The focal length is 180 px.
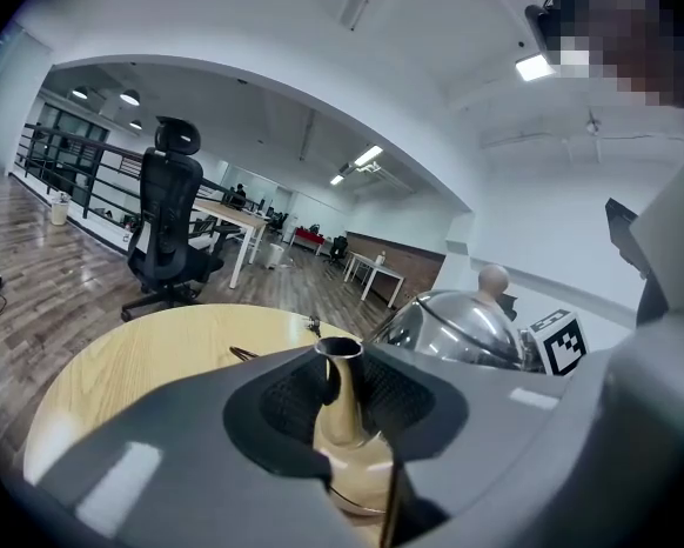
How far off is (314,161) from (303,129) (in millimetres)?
1129

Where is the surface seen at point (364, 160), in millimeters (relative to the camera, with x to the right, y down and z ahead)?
(507, -2539, 3510)

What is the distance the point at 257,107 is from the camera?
320.5cm

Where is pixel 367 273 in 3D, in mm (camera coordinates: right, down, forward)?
(692, -13, 4840)

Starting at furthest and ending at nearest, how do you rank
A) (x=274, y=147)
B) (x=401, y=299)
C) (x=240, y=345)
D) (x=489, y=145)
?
(x=274, y=147) → (x=401, y=299) → (x=489, y=145) → (x=240, y=345)

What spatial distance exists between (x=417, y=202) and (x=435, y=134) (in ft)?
6.889

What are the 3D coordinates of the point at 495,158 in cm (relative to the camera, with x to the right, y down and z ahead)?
(246.6, -182.2, 195.5)

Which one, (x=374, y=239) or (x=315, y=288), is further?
(x=374, y=239)

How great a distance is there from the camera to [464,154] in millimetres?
1922

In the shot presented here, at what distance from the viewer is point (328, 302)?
2686 mm

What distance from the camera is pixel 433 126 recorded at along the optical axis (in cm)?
168.4

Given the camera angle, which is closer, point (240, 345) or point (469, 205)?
point (240, 345)

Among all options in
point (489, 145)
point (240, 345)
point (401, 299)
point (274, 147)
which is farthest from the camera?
point (274, 147)

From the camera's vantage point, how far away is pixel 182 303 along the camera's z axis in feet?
3.828

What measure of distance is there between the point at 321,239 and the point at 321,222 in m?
0.535

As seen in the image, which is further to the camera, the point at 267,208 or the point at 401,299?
the point at 267,208

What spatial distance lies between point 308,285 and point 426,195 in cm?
319.4

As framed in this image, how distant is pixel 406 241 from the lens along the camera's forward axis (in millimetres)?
3796

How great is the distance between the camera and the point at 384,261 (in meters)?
4.350

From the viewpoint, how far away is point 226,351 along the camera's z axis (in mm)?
239

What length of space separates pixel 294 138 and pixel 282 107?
1.351 meters

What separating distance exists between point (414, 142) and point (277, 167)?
458.4 centimetres

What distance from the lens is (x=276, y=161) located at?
4726mm
